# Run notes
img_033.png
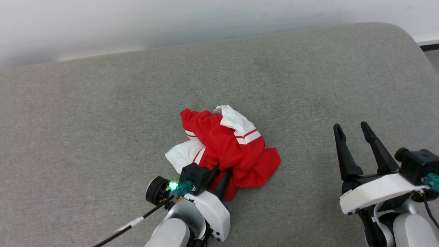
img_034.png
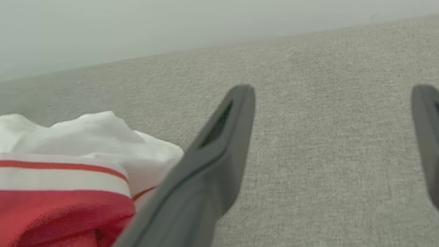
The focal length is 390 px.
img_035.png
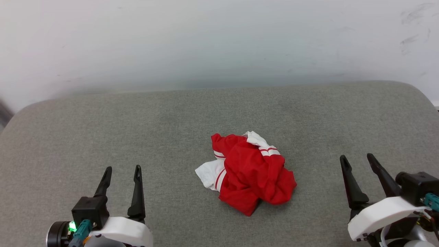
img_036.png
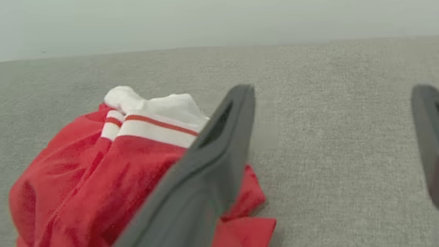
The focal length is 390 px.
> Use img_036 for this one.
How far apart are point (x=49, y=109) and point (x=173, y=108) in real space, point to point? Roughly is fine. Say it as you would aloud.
Two hundred eighty-nine millimetres.
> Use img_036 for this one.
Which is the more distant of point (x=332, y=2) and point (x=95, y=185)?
Point (x=332, y=2).
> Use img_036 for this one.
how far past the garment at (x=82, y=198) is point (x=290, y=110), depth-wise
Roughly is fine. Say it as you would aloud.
One hundred sixty-eight millimetres.
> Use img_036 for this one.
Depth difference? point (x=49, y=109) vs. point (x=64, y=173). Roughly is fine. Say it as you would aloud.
Two hundred eighty-one millimetres.
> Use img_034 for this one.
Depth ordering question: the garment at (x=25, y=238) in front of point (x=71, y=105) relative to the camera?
Yes.
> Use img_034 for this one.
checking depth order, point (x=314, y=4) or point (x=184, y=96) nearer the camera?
Point (x=184, y=96).
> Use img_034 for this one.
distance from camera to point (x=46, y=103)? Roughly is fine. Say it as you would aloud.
Four hundred seventy-nine millimetres.
